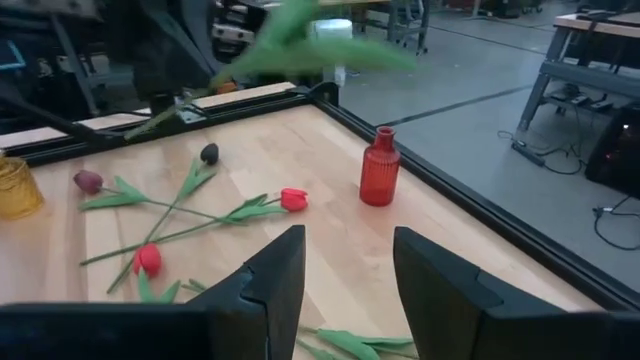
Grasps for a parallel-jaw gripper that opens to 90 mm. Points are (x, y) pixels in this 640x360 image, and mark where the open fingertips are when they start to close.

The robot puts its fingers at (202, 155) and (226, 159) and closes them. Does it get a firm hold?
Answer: Yes

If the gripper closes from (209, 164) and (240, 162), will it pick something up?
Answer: No

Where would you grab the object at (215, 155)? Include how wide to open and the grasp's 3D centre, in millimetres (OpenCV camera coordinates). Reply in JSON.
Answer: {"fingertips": [[198, 157], [226, 159]], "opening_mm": 59, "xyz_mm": [-216, -45, 641]}

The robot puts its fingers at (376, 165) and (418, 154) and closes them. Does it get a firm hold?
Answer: No

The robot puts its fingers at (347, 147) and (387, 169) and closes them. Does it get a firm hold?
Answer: No

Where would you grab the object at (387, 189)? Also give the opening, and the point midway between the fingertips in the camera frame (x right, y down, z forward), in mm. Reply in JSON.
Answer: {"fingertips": [[363, 142], [403, 156]], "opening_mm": 71, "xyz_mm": [95, -50, 503]}

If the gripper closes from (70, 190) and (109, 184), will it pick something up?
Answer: Yes

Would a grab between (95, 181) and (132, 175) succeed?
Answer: No

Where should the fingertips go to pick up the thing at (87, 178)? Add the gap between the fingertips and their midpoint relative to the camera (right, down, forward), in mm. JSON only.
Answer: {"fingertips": [[74, 188], [106, 185]], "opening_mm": 54, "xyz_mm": [-405, 9, 561]}

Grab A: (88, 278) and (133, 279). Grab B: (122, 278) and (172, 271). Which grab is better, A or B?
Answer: B

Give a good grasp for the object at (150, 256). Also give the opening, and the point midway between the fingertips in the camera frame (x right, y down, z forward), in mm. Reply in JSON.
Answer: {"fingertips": [[121, 270], [173, 271]], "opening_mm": 69, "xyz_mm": [-227, 117, 420]}

